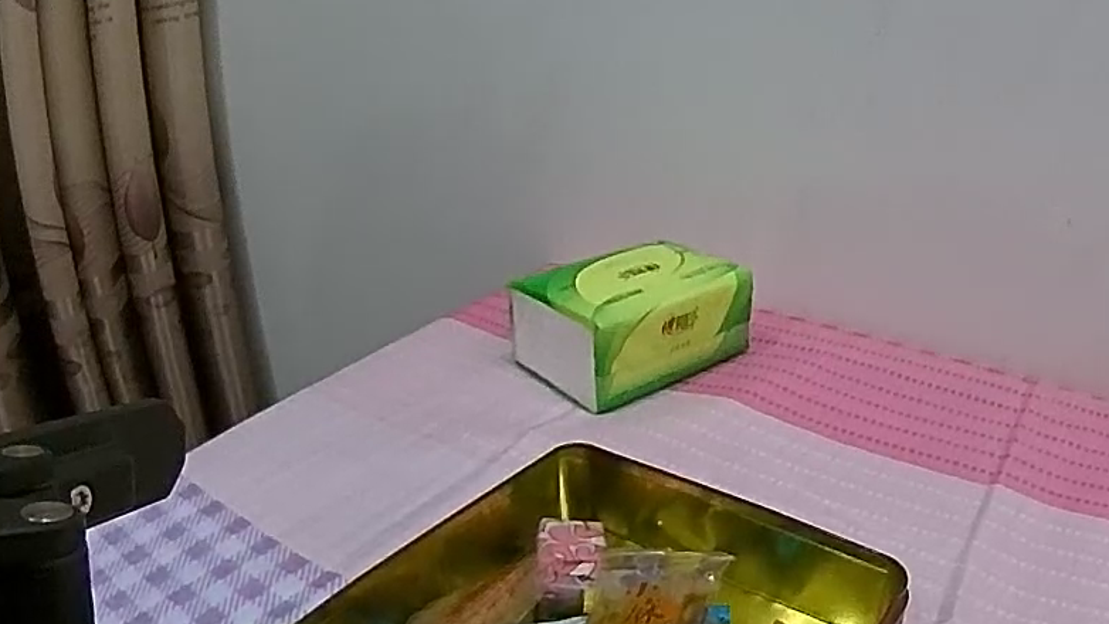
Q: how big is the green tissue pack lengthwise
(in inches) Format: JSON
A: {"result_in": 6.3}
